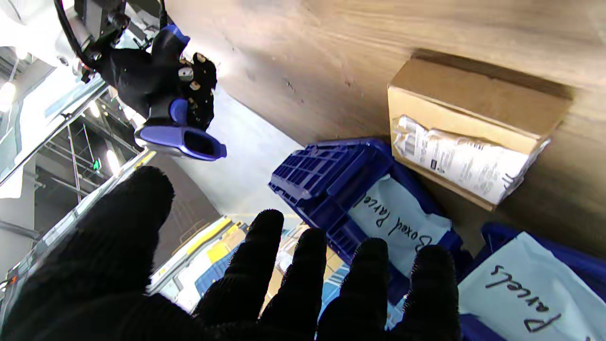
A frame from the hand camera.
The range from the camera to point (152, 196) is 73 mm.
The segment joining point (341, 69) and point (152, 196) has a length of 280 mm.
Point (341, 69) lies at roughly 301 mm from the camera.
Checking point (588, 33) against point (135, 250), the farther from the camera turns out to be point (588, 33).
